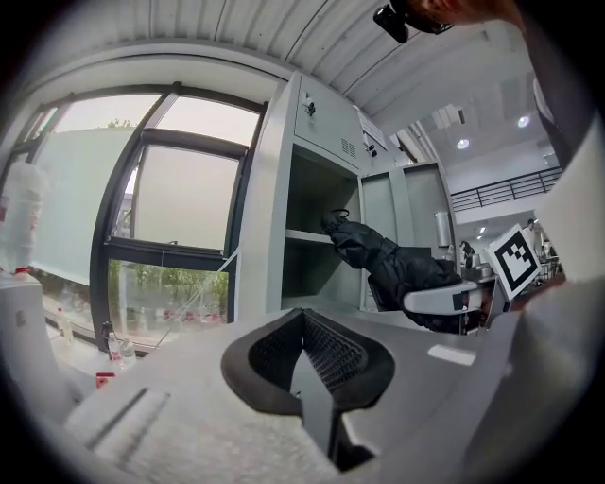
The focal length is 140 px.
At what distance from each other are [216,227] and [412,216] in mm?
1021

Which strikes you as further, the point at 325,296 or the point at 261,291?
the point at 325,296

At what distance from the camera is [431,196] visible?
11.84 inches

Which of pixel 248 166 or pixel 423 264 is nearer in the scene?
pixel 423 264

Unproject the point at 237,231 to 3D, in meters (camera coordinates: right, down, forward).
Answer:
(-0.414, -0.060, 0.875)

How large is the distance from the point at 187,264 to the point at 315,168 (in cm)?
86.4

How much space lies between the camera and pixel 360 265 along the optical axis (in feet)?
0.692

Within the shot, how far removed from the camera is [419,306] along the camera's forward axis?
13.8cm

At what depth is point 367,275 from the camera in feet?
1.263

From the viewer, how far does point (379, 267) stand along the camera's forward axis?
0.193 m

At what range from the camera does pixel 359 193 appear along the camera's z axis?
427mm

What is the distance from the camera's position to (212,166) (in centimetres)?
89.6

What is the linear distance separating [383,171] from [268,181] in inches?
13.66

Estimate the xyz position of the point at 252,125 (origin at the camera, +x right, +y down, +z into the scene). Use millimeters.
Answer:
(-451, -1062, 1067)

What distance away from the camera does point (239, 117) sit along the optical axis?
3.346 ft

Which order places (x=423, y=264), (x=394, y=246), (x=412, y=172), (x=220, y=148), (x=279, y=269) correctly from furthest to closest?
(x=220, y=148) > (x=412, y=172) > (x=279, y=269) > (x=394, y=246) > (x=423, y=264)

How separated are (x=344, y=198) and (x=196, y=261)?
874 millimetres

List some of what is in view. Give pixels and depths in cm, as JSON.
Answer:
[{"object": "locker", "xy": [311, 236], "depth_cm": 38.3}, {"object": "umbrella", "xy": [398, 265], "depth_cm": 17.4}]
